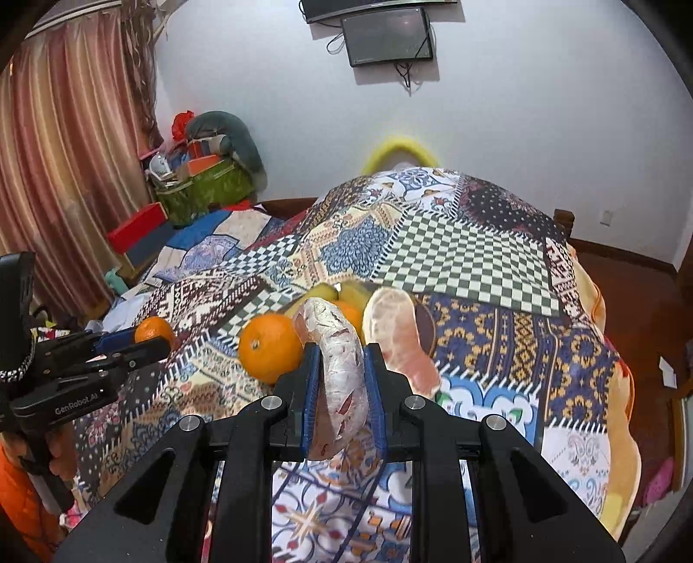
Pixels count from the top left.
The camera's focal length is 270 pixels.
how far is it point column 513, row 239 to point column 296, row 467
Report lengths in centimetres. Round it. Spell it out.
Forty-five centimetres.
How much distance separates the camera from point column 335, row 207, in centimetres? Round it. Spell it out.
Fifty-seven centimetres.
How far apart, point to point, are point column 178, row 99 and point column 429, row 72, in centimetres? Round it. Spell it out.
One hundred seventy-three centimetres.
Which of point column 178, row 99 or point column 278, row 348 is the shorter distance from the camera?
Point column 278, row 348.
in the picture how much farther away point column 429, row 72 is than point column 358, row 307
Report lengths in centimetres. Round it. Spell it out.
Sixty-one centimetres.
In terms of depth, which comes first from the camera: point column 296, row 467 or point column 513, row 239?
Point column 296, row 467.
